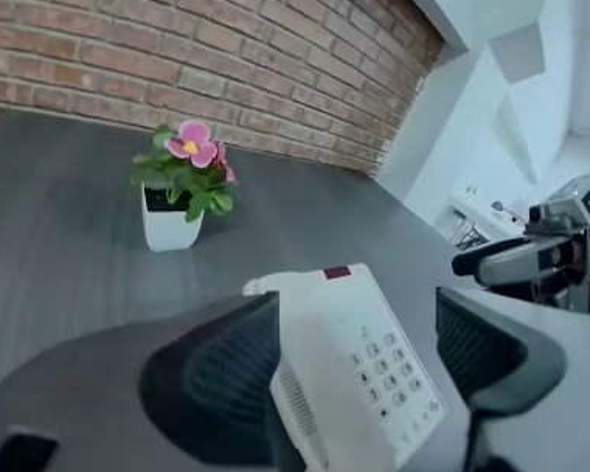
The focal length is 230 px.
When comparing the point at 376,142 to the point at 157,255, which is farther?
the point at 376,142

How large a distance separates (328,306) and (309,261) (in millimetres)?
152

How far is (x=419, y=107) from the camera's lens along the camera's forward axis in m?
0.761

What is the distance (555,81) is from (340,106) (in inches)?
88.59

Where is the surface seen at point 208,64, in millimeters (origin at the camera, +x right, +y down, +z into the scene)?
(-235, -399, 477)

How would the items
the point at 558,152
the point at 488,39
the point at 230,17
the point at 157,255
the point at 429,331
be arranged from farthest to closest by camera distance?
the point at 558,152 > the point at 488,39 > the point at 230,17 > the point at 429,331 > the point at 157,255

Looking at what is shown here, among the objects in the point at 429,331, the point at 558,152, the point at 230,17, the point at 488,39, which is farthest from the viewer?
the point at 558,152

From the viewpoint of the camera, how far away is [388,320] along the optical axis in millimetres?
262

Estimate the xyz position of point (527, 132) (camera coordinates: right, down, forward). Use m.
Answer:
(1.882, -0.758, 1.183)

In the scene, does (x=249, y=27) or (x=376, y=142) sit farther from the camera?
(x=376, y=142)

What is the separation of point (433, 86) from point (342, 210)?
0.688 m

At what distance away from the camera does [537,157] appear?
1.862 m

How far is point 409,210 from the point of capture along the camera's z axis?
758 mm

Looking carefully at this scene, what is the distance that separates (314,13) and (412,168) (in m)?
0.670

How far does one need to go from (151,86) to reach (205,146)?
407mm

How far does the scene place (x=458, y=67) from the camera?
1.931 ft

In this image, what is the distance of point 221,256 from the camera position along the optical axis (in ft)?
1.106

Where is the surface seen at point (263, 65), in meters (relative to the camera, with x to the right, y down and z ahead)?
(-0.107, -0.438, 0.523)

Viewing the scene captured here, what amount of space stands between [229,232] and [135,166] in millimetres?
163

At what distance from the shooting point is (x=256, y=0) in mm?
396

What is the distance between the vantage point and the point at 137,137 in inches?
19.22

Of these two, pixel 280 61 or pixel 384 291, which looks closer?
pixel 384 291

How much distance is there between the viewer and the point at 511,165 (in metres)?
1.903
